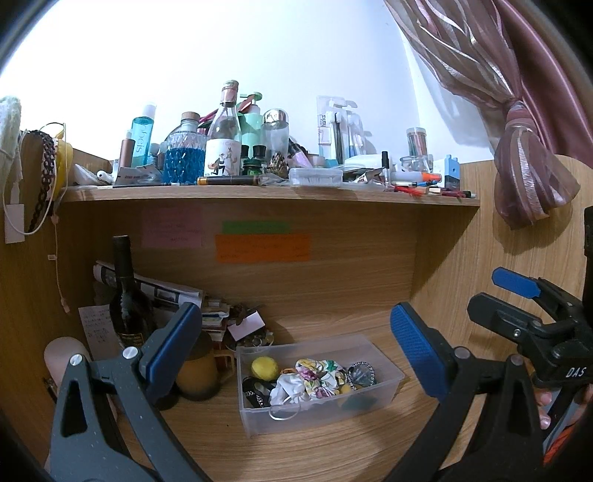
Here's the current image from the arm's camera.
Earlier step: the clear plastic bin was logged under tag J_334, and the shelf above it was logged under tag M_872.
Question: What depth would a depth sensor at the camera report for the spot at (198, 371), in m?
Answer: roughly 0.295 m

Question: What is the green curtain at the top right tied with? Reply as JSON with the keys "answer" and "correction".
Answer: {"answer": "It is gathered with a band of similar-looking fabric.", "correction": "The curtain is pinkish-mauve, not green."}

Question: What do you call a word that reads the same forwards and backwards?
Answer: A word that reads the same in both directions is called a palindrome.

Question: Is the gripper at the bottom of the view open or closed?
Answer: It is open.

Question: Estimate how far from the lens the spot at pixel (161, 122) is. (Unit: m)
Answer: roughly 0.405 m

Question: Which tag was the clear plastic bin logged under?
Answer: J_334

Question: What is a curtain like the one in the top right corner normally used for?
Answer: It is normally used to cover a window to block light or give privacy.

